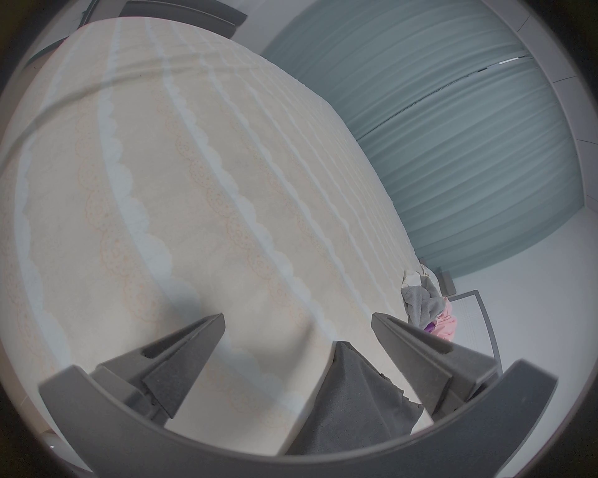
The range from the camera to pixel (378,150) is 121.3 cm.
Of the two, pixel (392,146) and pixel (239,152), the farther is pixel (392,146).
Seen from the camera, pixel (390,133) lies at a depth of 110.0 cm.
